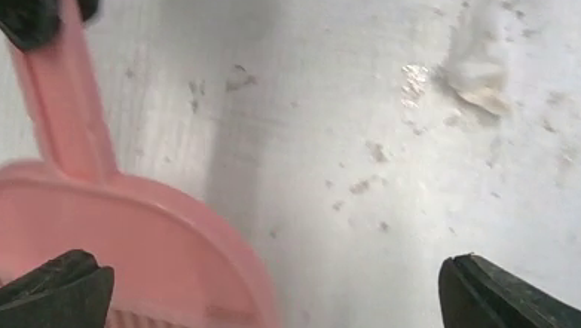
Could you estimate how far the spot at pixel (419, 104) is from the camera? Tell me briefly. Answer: Relative to the camera, the spot at pixel (419, 104) sits at a depth of 29.5 centimeters.
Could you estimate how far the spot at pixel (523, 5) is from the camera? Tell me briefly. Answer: Relative to the camera, the spot at pixel (523, 5) sits at a depth of 29.4 centimeters.
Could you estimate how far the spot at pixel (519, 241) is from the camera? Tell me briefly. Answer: Relative to the camera, the spot at pixel (519, 241) sits at a depth of 28.8 centimeters.
